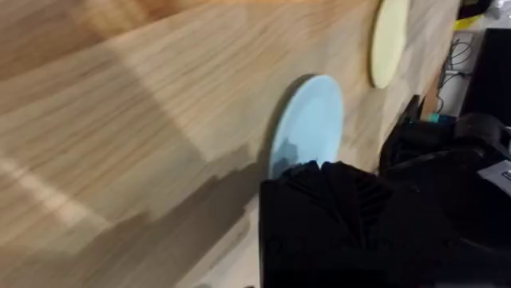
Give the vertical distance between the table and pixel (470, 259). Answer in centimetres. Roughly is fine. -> 11
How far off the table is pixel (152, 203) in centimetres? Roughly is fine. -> 0
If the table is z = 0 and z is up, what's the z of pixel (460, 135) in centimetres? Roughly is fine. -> 9
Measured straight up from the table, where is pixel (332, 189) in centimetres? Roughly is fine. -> 6
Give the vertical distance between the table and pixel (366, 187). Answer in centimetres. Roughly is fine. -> 7
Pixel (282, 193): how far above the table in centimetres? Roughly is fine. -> 5
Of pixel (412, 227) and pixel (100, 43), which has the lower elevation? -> pixel (100, 43)
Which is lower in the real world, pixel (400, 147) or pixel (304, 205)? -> pixel (400, 147)
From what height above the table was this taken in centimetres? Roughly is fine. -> 10
